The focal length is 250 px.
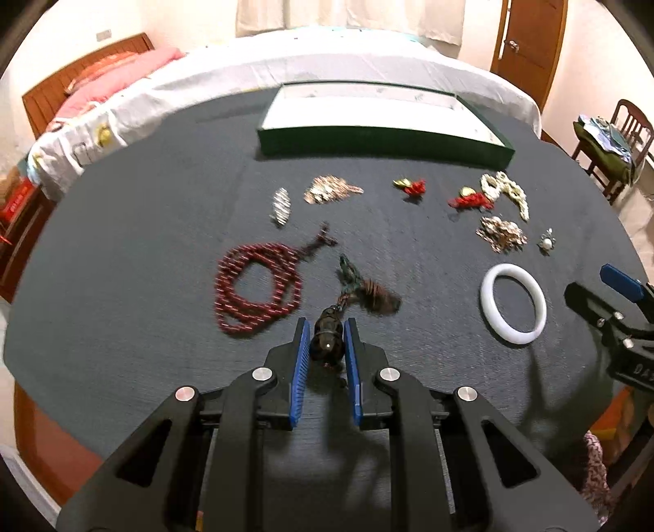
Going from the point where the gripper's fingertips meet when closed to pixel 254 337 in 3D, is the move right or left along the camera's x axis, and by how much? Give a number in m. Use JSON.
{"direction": "left", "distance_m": 0.046}

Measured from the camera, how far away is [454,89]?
471mm

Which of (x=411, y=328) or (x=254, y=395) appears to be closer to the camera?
(x=254, y=395)

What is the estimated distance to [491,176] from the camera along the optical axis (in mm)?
242

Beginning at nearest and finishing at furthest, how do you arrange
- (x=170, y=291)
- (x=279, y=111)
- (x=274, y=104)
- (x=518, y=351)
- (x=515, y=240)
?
(x=518, y=351) → (x=170, y=291) → (x=515, y=240) → (x=274, y=104) → (x=279, y=111)

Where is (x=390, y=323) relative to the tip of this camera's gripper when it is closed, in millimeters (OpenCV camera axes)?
(42, 4, 28)

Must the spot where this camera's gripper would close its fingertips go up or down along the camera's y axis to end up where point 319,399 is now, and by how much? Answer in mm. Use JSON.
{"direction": "down", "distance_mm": 44}

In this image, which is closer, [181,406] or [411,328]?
[181,406]

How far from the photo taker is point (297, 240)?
196mm

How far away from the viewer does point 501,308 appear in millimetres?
160

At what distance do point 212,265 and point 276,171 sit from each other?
12.3 cm

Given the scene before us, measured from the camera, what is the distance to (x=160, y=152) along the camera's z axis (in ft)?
0.987

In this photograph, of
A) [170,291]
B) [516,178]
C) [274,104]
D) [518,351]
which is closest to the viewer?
[518,351]

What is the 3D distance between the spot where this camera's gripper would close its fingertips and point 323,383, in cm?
3.7

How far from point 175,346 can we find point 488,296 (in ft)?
0.743

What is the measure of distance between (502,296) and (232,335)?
0.204 m

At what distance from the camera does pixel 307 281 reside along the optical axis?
17.6 cm

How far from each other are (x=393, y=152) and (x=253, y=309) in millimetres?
228

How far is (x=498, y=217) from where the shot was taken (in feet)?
0.706

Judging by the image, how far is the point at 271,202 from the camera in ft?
0.727

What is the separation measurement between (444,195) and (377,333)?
0.527 ft

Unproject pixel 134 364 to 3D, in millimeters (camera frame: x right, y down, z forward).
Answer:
(-143, 74, 135)

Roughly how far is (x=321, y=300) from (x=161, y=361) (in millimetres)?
124

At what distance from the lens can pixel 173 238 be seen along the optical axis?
0.200 meters

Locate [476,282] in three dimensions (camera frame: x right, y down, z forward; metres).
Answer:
(0.117, 0.015, 0.173)

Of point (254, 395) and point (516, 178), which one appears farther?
point (516, 178)

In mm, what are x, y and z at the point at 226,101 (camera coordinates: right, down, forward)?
(-219, -352, 431)
